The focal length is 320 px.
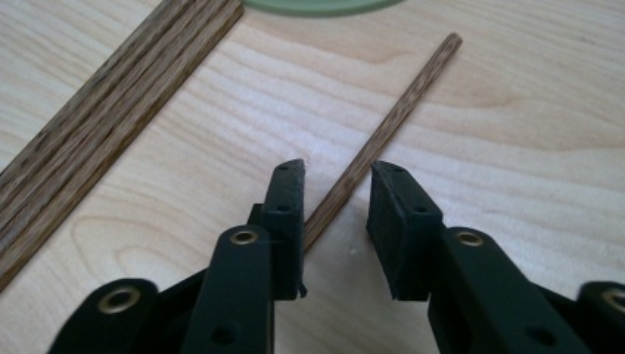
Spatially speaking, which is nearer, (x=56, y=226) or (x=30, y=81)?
(x=56, y=226)

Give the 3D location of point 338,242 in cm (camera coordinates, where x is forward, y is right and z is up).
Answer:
(11.1, 0.9, -2.3)

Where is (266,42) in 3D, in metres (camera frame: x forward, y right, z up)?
(0.146, -0.021, 0.062)

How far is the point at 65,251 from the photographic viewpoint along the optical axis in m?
0.112

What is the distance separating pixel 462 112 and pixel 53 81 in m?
0.177

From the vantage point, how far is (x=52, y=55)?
0.483ft

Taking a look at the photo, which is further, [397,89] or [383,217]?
[397,89]

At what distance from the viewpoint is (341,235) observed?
0.367ft

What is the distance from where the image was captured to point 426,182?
11.8 cm

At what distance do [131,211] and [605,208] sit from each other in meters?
0.170

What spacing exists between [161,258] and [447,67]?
13.7 centimetres

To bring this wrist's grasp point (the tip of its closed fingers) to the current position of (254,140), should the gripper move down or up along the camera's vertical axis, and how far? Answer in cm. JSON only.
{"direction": "up", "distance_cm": 2.1}

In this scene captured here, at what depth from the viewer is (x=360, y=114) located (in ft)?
0.427

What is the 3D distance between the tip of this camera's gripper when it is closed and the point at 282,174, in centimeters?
3.0

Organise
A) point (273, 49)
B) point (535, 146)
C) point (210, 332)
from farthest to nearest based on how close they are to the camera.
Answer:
1. point (273, 49)
2. point (535, 146)
3. point (210, 332)

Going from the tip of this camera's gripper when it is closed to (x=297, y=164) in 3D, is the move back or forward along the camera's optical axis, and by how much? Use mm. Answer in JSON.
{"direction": "back", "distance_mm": 17}

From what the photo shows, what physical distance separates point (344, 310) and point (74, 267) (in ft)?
0.306

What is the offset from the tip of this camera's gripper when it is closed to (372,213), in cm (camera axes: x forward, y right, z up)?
(-0.9, 1.1, -0.5)

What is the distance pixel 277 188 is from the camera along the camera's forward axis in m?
0.081

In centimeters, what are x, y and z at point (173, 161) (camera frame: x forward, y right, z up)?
(12.4, -5.4, 0.6)

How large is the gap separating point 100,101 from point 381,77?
0.384ft

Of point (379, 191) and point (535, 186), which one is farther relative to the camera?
point (535, 186)

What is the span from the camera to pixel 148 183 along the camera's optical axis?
121mm

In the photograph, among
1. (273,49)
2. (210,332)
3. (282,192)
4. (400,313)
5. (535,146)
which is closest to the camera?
(210,332)

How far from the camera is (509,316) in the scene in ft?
0.160

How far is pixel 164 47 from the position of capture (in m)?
0.141

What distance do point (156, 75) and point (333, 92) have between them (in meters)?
0.075
